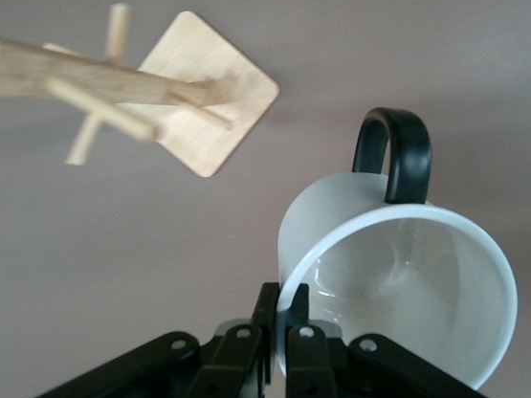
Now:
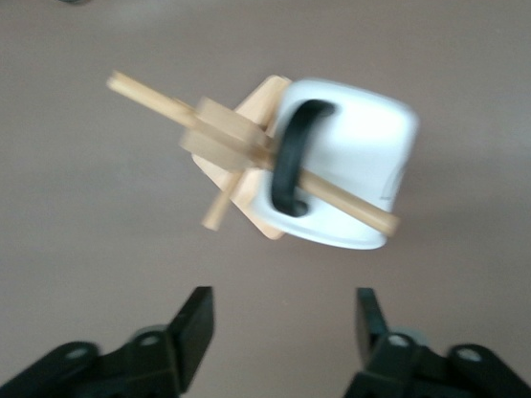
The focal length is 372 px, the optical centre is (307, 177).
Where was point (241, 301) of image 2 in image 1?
[187, 239]
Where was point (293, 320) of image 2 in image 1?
[238, 252]
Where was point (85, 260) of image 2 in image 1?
[37, 214]
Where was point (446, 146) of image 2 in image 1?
[371, 65]
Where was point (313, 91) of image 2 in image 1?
moved
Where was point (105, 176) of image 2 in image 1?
[39, 133]
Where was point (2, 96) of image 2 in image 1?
out of view
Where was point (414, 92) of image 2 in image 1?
[332, 10]
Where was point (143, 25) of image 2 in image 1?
out of view
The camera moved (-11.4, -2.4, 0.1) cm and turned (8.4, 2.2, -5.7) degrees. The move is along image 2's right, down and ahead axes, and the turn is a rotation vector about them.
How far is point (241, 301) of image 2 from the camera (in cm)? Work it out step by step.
In image 1: (187, 239)
Lens distortion: small
With the camera's turn undone = (187, 239) rotated by (-8.4, -2.2, 5.7) degrees = (158, 284)
Parallax in x = 158 - 241 = -83 px
Pixels from centre = 158 - 307 = -149 px
Depth = (focal length · move right - pixels from centre · move ahead) / parallax = (372 · (-11.4) - (-149) · 0.1) / (-83) = (-4240.8 - (-14.9)) / (-83) = -4225.9 / (-83) = 50.9 cm
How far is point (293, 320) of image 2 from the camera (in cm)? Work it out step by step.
In image 1: (238, 252)
Lens distortion: small
With the camera's turn undone = (238, 252) rotated by (-8.4, -2.2, 5.7) degrees = (210, 303)
Parallax in x = 210 - 293 = -83 px
Pixels from centre = 210 - 307 = -97 px
Depth = (focal length · move right - pixels from centre · move ahead) / parallax = (372 · (-11.4) - (-97) · 0.1) / (-83) = (-4240.8 - (-9.7)) / (-83) = -4231.1 / (-83) = 51.0 cm
